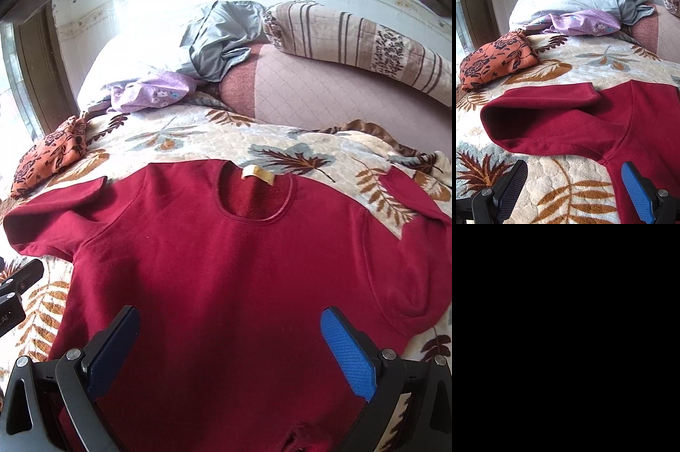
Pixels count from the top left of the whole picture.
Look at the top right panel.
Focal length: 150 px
pixel (492,95) depth estimate (centimeters) ... 31
range to the leaf-print quilt at (552,209) (centimeters) ... 14
pixel (537,192) depth estimate (centimeters) ... 16
pixel (622,162) z-depth (centimeters) ... 16
